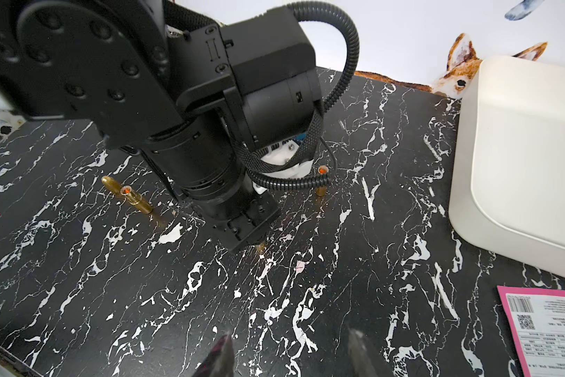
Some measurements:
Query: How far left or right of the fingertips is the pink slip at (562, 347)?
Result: right by 343 millimeters
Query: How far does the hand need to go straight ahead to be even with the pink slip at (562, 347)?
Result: about 136 millimeters
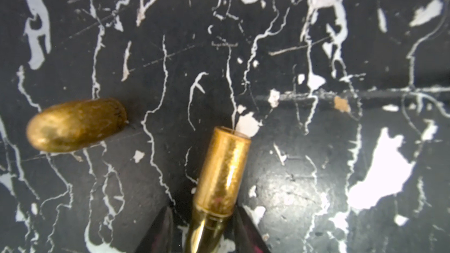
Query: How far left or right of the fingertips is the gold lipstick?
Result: right by 6 millimeters
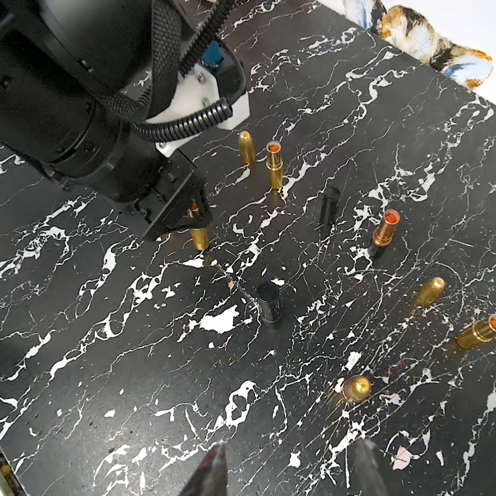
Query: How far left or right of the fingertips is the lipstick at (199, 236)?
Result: left by 106 millimeters
